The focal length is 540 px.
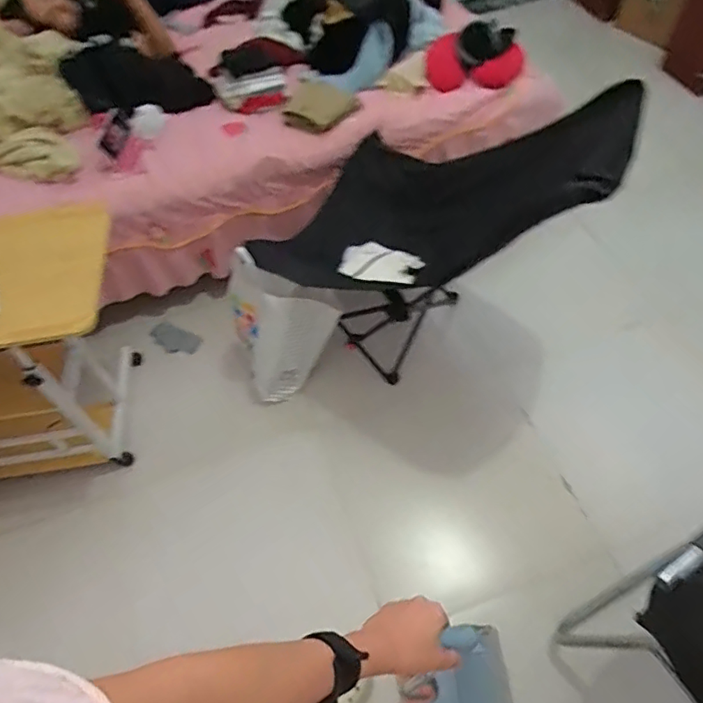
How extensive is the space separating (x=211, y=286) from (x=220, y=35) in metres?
0.928

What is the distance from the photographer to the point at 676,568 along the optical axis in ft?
2.657

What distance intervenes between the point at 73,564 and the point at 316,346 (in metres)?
0.982

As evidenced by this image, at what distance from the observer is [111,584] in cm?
165.4

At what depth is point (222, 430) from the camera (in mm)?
1762

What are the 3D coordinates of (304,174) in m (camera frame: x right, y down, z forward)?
(-0.149, -0.563, 1.725)

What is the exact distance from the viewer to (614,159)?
1075 millimetres

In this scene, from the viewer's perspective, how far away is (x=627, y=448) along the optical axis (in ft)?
4.885

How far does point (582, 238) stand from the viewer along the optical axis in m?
1.660

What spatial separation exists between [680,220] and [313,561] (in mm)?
1657

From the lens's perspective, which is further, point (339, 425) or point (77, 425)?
point (339, 425)

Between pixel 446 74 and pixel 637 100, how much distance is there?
86.3 centimetres

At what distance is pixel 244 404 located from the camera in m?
1.758

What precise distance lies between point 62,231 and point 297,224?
2.613 ft

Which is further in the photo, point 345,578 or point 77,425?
point 345,578

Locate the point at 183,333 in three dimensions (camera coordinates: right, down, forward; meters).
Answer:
(-0.567, -0.062, 1.831)

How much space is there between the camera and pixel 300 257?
5.425ft

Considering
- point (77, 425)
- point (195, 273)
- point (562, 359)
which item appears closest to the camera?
point (77, 425)

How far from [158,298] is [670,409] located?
165.8 cm

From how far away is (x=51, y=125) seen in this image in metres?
1.671

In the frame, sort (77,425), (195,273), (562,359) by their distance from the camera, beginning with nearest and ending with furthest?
(77,425) < (562,359) < (195,273)

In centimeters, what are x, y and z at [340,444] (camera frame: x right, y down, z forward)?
(-3.5, 30.3, 177.3)

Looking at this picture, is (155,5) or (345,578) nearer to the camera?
(345,578)
